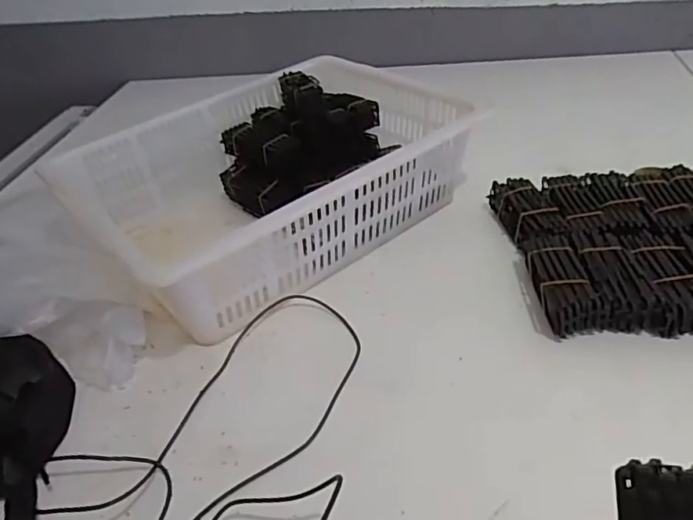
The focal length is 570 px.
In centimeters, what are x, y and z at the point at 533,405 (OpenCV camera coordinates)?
(17.3, 13.4, 52.6)

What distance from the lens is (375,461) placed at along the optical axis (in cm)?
49.5

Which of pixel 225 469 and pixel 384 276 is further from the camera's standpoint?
pixel 384 276

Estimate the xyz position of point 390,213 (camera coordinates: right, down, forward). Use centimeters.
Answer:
(5.6, -5.9, 72.3)

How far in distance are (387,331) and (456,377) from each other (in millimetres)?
95

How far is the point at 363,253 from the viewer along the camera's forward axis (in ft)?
2.374

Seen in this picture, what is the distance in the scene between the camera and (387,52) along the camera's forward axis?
1267mm

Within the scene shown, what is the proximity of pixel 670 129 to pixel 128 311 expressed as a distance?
2.793 feet

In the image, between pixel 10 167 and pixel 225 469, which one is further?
pixel 10 167

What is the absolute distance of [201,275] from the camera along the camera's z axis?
1.831 ft

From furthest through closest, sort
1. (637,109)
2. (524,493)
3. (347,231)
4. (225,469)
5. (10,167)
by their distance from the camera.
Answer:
1. (10,167)
2. (637,109)
3. (347,231)
4. (225,469)
5. (524,493)

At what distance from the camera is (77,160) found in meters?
0.777

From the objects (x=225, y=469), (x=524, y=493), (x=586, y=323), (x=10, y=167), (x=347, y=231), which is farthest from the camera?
(x=10, y=167)

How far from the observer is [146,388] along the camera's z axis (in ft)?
1.966

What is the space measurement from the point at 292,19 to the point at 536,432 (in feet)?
3.562

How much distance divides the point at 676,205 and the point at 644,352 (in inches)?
8.49

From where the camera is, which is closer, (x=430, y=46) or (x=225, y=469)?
(x=225, y=469)

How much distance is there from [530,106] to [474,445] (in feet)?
2.415

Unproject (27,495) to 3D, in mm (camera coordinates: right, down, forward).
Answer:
(-278, 206, 497)

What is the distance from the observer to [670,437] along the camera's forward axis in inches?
18.97

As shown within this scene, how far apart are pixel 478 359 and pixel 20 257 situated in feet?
1.975

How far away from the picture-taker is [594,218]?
671 mm

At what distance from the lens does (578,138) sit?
935 mm
